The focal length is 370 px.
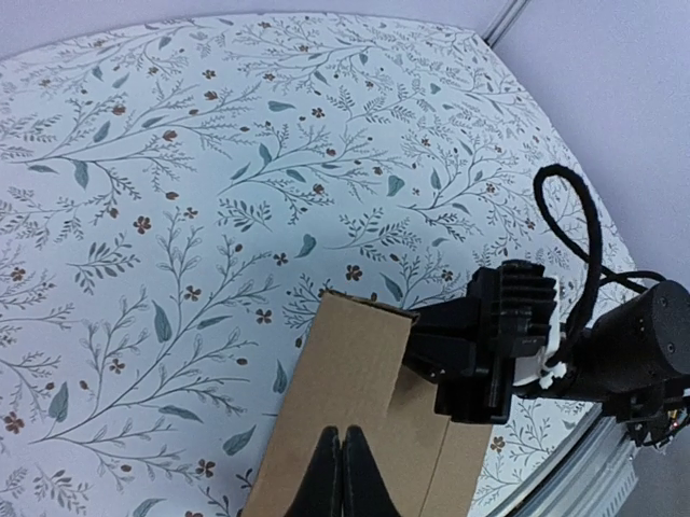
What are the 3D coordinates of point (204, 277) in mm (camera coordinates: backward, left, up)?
(-293, 115, -20)

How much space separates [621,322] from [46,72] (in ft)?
2.001

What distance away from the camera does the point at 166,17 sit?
0.408 meters

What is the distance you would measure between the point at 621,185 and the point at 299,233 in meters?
0.639

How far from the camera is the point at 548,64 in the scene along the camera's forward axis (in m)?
0.630

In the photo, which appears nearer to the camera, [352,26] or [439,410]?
[439,410]

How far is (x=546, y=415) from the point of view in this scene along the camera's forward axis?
0.343 metres

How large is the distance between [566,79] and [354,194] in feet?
1.934

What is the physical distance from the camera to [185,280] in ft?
0.942

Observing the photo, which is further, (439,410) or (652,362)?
(439,410)

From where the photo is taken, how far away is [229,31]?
0.431 m

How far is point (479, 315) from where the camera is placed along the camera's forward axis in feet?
0.686

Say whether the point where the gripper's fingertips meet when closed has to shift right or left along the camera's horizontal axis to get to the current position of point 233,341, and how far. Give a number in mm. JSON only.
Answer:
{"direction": "left", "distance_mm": 87}

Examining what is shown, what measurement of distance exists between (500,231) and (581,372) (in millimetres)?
258

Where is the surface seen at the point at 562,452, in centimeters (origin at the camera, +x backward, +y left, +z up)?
(-33.0, -25.6, -23.2)

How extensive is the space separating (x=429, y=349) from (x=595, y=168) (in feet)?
2.150

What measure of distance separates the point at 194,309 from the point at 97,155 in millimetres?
190

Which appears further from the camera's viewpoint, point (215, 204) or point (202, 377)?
point (215, 204)

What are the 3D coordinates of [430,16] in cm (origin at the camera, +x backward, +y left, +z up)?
(-61.2, -17.7, 46.9)

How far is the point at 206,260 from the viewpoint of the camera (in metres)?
0.300

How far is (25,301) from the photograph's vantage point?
9.01 inches

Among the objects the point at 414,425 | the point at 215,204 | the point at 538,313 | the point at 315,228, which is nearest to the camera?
the point at 538,313

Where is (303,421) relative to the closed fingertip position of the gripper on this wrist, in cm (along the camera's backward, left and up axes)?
(-6.9, 1.8, -2.8)

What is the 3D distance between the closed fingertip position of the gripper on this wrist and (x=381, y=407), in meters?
0.081

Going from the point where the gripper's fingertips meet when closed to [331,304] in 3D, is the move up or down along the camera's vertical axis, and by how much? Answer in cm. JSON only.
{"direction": "up", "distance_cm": 2.6}

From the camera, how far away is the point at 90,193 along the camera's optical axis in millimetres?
285

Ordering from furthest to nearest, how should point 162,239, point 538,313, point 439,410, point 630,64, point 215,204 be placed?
point 630,64 → point 215,204 → point 162,239 → point 439,410 → point 538,313
